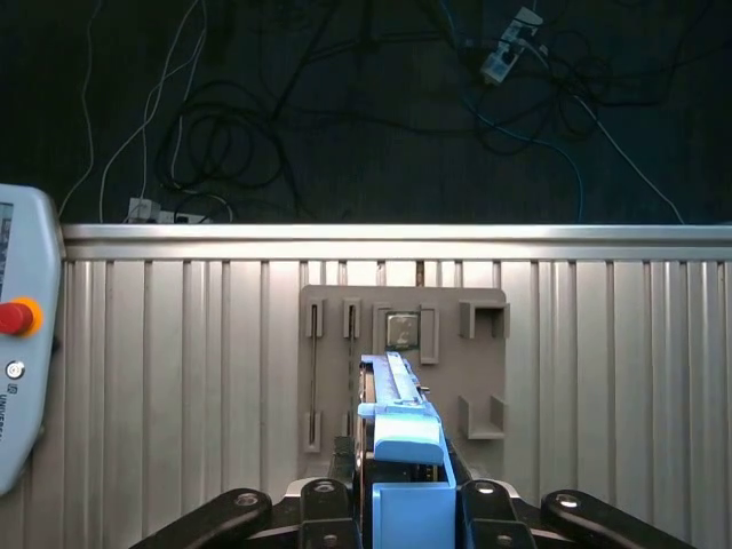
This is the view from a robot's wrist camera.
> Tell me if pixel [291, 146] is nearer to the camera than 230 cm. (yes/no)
yes
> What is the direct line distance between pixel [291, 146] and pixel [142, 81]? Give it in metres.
around 0.468 m
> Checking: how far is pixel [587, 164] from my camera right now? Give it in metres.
around 1.297 m
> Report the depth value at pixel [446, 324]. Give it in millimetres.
around 454 mm
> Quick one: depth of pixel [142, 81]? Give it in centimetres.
around 128.3 cm
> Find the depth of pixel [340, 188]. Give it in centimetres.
around 128.0 cm
